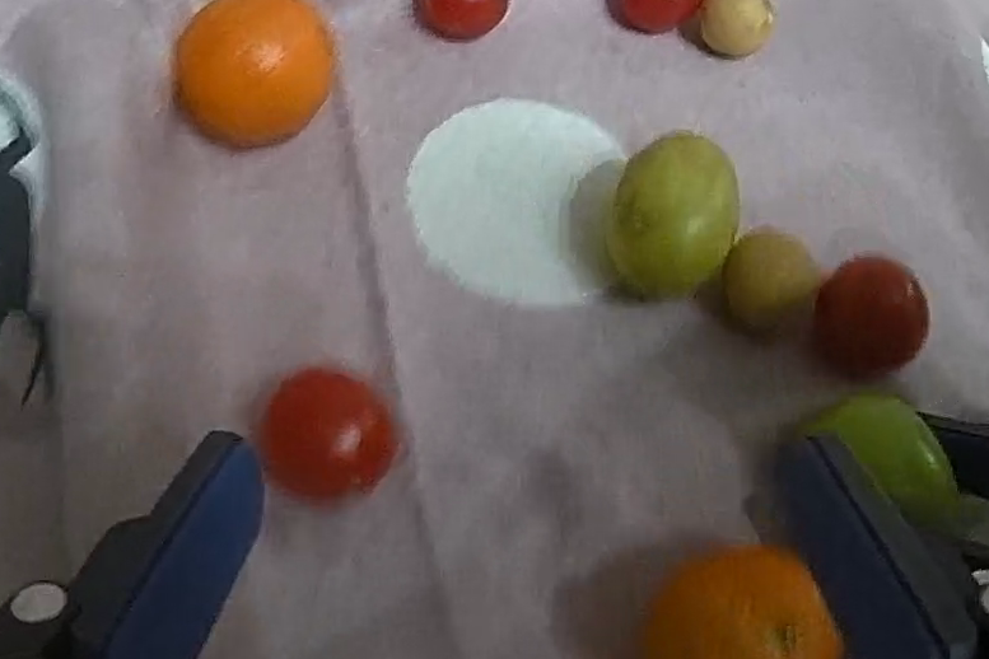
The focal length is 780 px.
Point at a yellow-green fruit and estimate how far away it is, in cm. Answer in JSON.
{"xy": [770, 274], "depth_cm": 19.1}
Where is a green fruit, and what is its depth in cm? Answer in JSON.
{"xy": [671, 228], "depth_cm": 18.6}
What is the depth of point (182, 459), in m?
0.14
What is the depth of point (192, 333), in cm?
16.5
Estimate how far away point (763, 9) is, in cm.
25.1
